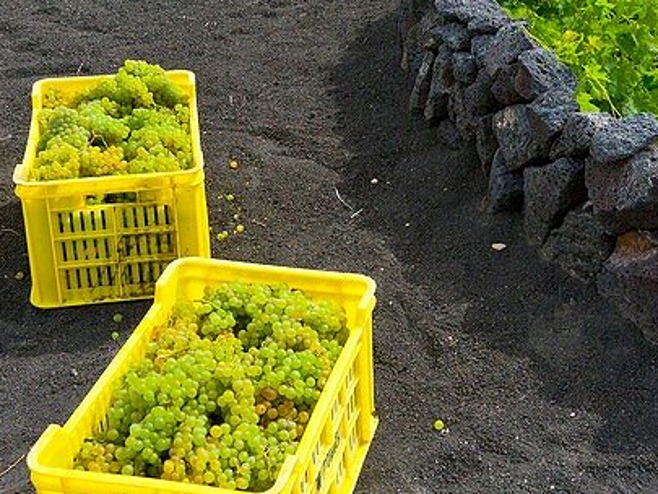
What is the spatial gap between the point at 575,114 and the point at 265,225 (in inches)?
61.9

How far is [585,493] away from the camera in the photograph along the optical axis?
386 cm

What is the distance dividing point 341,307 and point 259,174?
1.90m

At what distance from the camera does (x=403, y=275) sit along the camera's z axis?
16.3 feet

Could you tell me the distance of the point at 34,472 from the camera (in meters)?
3.13

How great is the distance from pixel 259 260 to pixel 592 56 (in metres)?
1.75

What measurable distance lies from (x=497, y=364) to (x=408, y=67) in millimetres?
2360

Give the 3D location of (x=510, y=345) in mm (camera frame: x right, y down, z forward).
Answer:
(719, 382, 4504)

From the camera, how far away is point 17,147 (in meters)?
6.04

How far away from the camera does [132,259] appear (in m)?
4.70

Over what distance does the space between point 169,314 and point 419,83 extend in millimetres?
2414

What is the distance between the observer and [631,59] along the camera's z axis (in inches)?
200

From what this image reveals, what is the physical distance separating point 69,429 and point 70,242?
144 centimetres

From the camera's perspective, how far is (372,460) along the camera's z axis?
407 centimetres

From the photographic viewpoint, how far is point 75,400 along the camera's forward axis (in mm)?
4391

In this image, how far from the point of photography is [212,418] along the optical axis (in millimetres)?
3421

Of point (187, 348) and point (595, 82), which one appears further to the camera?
point (595, 82)

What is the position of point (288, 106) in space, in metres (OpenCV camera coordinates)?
(-0.22, -0.78, 6.29)

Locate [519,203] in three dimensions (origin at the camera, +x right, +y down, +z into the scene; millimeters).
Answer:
(848, -194, 5042)
